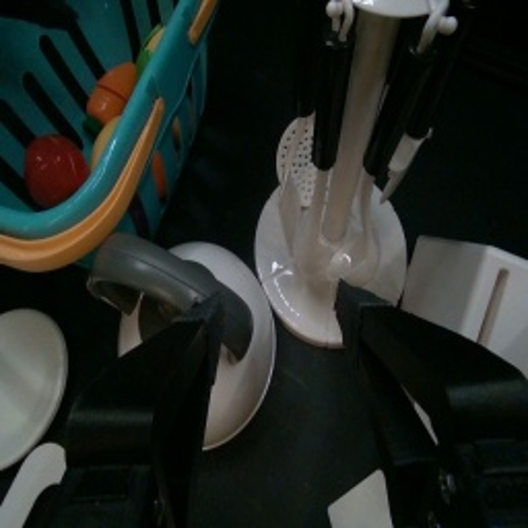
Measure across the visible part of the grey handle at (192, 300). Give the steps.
Physical size ≈ 9.2 cm
Opposite edges: (96, 260), (252, 325)
Size in the image = sqrt((252 - 96)^2 + (325 - 260)^2) = 169 px
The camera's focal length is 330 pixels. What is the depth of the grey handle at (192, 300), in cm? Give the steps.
Depth = focal length * physical size / size in the image = 330 * 9.2 / 169 = 18.0 cm
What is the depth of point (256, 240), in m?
0.299
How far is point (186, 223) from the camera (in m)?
0.318
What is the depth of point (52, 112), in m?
0.331
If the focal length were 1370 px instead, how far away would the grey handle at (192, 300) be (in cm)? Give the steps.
Depth = focal length * physical size / size in the image = 1370 * 9.2 / 169 = 74.6 cm
